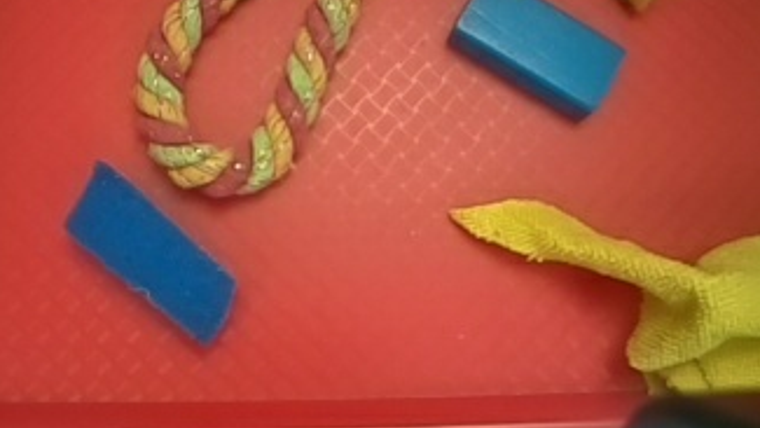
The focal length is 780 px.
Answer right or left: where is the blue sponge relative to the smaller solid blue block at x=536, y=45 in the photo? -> left
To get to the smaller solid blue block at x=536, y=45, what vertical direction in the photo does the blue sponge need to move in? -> up
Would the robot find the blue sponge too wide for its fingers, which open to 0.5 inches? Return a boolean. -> True
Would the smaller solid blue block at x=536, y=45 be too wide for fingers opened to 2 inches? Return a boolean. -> False
